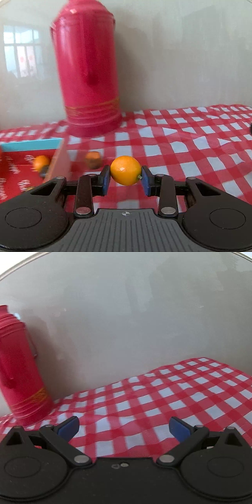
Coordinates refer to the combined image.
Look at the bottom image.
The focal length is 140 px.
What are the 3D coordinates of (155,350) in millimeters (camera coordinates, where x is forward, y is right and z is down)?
(492, 101, -95)

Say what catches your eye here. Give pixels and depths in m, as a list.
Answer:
- checkered cloth (196, 395): 0.304 m

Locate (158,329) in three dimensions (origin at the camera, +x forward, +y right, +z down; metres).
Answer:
(0.469, 0.110, -0.166)

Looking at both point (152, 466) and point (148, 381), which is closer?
point (152, 466)

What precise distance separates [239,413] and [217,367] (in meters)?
0.228

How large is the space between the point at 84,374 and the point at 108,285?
31.1 centimetres

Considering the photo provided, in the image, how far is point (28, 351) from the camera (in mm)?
337

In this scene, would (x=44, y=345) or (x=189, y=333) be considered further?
(x=189, y=333)

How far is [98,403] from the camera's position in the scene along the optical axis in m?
0.377

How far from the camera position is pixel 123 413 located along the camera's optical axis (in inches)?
12.33

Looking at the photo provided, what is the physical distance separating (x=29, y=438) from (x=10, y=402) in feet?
1.220

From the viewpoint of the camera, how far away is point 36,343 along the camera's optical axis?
41.5 cm

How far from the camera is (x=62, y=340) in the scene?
43.2cm

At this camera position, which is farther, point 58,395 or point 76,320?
point 58,395

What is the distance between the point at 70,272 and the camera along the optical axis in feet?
1.171

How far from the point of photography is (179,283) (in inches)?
16.54

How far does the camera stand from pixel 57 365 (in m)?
0.453

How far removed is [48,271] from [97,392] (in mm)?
458
